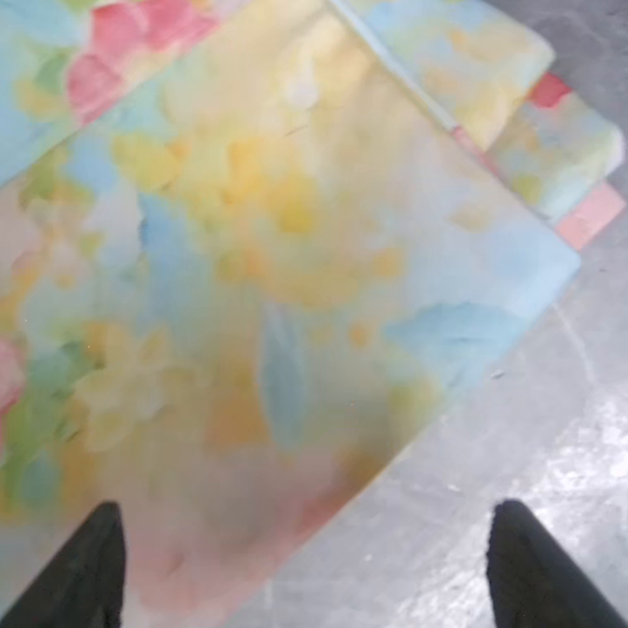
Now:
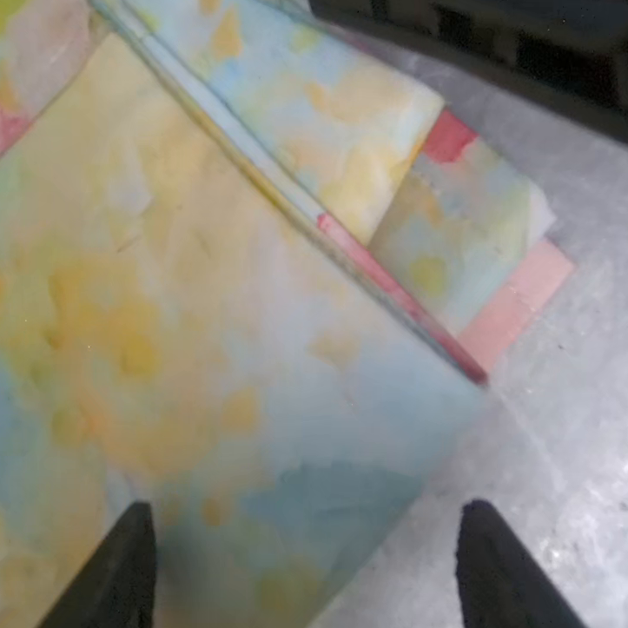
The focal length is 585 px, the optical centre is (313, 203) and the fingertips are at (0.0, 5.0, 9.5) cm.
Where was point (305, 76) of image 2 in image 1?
[450, 23]
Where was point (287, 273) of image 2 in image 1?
[436, 160]
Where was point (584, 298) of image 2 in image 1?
[623, 235]
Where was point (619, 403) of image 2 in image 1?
out of view
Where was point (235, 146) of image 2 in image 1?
[389, 67]
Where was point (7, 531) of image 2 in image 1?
[171, 345]
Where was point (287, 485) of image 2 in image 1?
[423, 318]
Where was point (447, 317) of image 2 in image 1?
[548, 215]
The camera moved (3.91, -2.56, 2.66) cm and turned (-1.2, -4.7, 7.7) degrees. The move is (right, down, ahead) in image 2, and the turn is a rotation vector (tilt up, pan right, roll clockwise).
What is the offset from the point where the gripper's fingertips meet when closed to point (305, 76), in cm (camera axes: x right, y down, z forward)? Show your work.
In image 1: (450, 23)
Lens distortion: small
With the camera's turn undone = (450, 23) rotated by (1.2, 4.7, -7.7) degrees = (476, -15)
Shift in x = 476 - 305 = 171 px
Pixels from centre = 476 - 313 = 163 px
Depth = (focal length * move right - pixels from centre * move ahead) / shift = (585 * 3.91 - 163 * 2.66) / 171 = (2287.35 - 433.58) / 171 = 1853.77 / 171 = 10.8 cm
Right of the camera: about -0.1 cm
Down from the camera: about -2.2 cm
From the fingertips = (right, down, depth) - fingertips = (-0.1, -2.2, 10.8) - (0.0, 5.0, 9.5) = (-0.1, -7.2, 1.3) cm
Is that point where the fingertips would close? no
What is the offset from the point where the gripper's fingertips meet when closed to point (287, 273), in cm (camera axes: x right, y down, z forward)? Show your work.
In image 1: (436, 160)
Lens distortion: small
With the camera's turn undone = (436, 160) rotated by (1.2, 4.7, -7.7) degrees = (479, 127)
Shift in x = 479 - 287 = 192 px
Pixels from centre = 479 - 313 = 166 px
Depth = (focal length * move right - pixels from centre * move ahead) / shift = (585 * 3.91 - 166 * 2.66) / 192 = (2287.35 - 441.56) / 192 = 1845.79 / 192 = 9.6 cm
Right of the camera = (x - centre x) * depth / focal length = (287 - 313) * 9.6 / 585 = -0.4 cm
Down from the camera = (y - centre y) * depth / focal length = (273 - 203) * 9.6 / 585 = 1.1 cm
From the fingertips = (right, down, depth) - fingertips = (-0.4, 1.1, 9.6) - (0.0, 5.0, 9.5) = (-0.4, -3.9, 0.1) cm
Is that point where the fingertips would close? no
